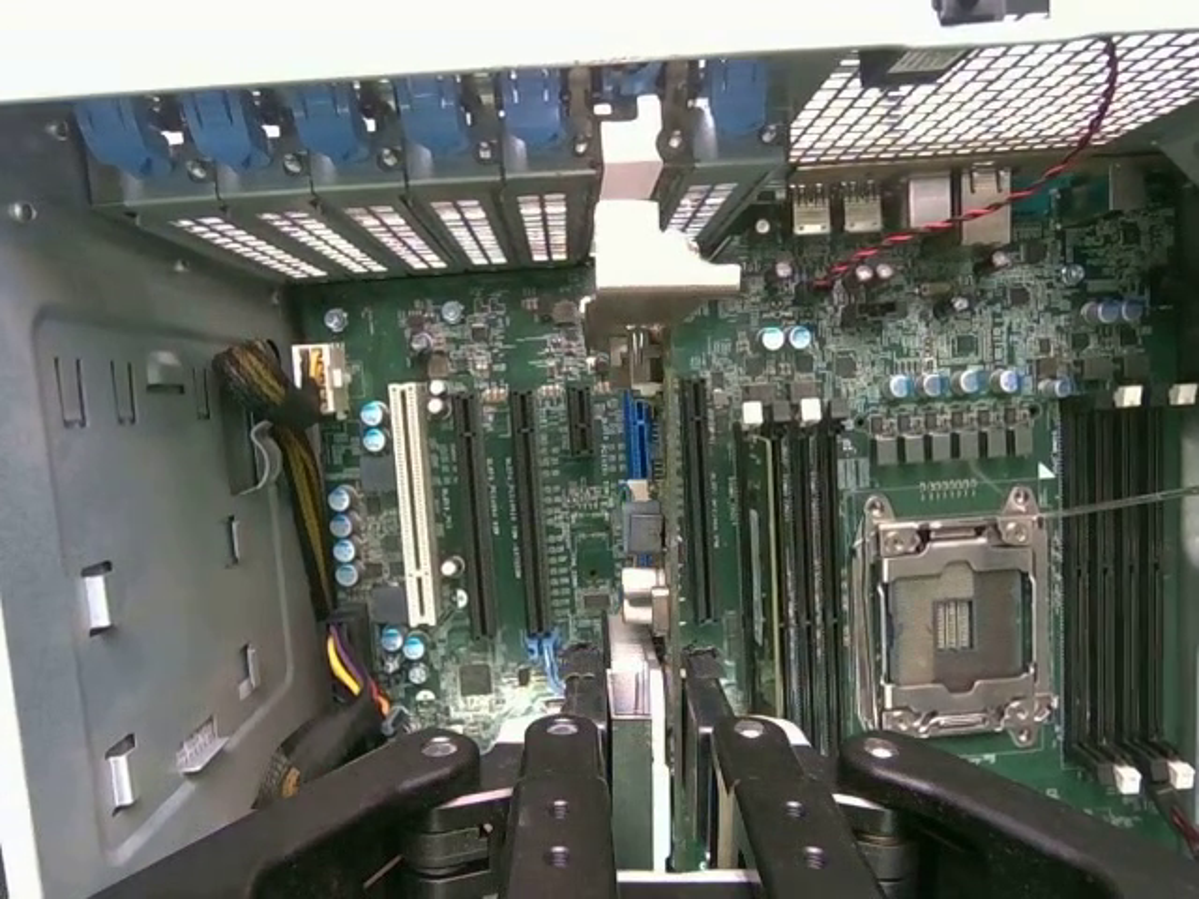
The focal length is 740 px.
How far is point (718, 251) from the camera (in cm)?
26.7
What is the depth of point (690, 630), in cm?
27.5
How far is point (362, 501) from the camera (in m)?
0.268
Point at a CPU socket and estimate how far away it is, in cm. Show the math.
Position in the image: (960, 660)
Endpoints: (949, 519), (959, 732)
Size in the image = sqrt((959 - 949)^2 + (732 - 519)^2) = 213 px
True size: about 8.3 cm
Distance from the camera = focal length * true size / size in the image = 740 * 8.3 / 213 = 28.8 cm
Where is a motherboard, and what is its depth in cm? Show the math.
Position in the image: (858, 457)
Endpoints: (325, 478), (1170, 516)
Size in the image = sqrt((1170 - 325)^2 + (516 - 478)^2) = 846 px
True size: about 31.7 cm
Distance from the camera = focal length * true size / size in the image = 740 * 31.7 / 846 = 27.7 cm
